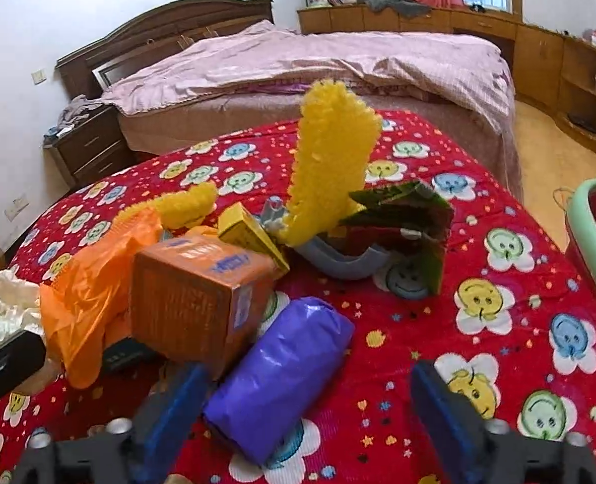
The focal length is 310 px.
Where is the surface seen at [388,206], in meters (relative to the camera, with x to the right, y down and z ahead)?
(0.044, -0.018, 0.147)

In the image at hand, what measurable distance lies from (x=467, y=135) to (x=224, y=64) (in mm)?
1289

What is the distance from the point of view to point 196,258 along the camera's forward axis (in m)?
0.121

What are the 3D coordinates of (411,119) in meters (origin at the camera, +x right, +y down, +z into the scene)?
(0.136, -0.154, 0.341)

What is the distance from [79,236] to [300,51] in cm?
143.9

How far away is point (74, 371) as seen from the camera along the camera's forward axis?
0.100 metres

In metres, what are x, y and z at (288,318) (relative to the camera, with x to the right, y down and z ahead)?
(-0.004, 0.032, 0.127)

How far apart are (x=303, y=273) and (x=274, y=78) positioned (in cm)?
94.6

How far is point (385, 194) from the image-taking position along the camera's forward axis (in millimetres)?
149

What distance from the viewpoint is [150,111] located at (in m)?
1.296

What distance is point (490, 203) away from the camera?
0.197 m

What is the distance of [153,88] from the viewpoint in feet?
4.633

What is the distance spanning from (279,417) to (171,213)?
148 millimetres

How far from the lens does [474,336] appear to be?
0.420ft

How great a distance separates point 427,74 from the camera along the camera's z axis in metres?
0.632

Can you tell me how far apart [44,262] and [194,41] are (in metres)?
2.429

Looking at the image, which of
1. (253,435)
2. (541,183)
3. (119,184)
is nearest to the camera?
(253,435)

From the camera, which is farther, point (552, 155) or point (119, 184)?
point (552, 155)

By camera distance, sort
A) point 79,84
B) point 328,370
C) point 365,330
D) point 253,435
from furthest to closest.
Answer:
point 79,84, point 365,330, point 328,370, point 253,435

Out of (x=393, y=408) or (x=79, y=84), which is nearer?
(x=393, y=408)

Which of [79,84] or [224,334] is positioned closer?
[224,334]

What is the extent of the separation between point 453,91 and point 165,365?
30.19 inches

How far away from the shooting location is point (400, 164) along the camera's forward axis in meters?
0.254
